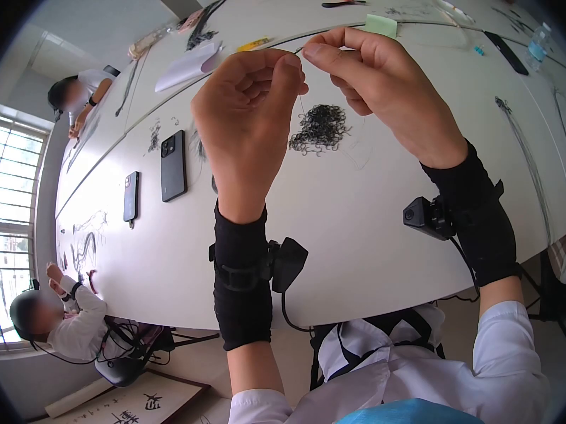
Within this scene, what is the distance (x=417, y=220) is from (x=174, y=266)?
463 millimetres

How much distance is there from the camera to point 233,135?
0.446 feet

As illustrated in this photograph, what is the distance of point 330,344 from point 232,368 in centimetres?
29.4

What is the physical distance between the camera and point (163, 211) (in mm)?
443

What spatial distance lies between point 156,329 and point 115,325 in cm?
20.8

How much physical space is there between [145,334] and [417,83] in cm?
116.9

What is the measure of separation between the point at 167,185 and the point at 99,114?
86.9 centimetres

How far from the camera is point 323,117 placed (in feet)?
1.147

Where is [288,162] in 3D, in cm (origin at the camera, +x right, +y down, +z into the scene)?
(0.9, -8.3, 35.7)

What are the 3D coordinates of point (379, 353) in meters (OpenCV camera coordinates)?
(0.186, 0.274, 0.324)

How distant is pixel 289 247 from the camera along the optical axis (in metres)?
0.223

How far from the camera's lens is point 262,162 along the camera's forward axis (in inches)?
5.78

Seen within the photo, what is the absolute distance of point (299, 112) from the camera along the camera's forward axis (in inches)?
14.36

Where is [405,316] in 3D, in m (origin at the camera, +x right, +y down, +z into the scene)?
(0.277, 0.232, 0.390)

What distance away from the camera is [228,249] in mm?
200

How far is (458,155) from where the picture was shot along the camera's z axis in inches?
4.52

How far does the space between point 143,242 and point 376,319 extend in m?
0.588

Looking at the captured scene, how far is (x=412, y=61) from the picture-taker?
0.107 metres
